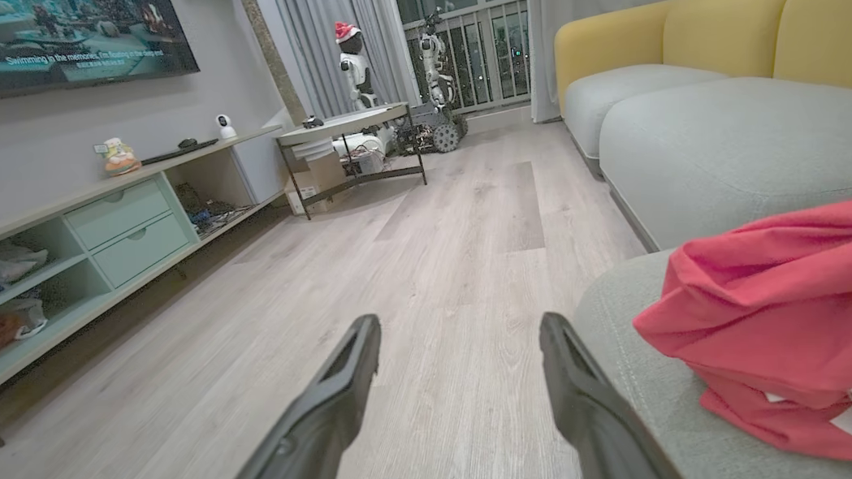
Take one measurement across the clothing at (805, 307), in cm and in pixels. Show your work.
Physical size: about 14.2 cm
Edge pixels: (805, 210), (805, 452)
Apparent size = 452 - 210 = 242 px
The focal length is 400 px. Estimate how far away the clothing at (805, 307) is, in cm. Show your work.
Distance from the camera = focal length * physical size / apparent size = 400 * 14.2 / 242 = 23.5 cm
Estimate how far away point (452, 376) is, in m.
0.90
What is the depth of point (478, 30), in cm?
348.9
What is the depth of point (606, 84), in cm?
189.9
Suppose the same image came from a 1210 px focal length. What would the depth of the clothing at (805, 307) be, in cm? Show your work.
Distance from the camera = focal length * physical size / apparent size = 1210 * 14.2 / 242 = 71.0 cm
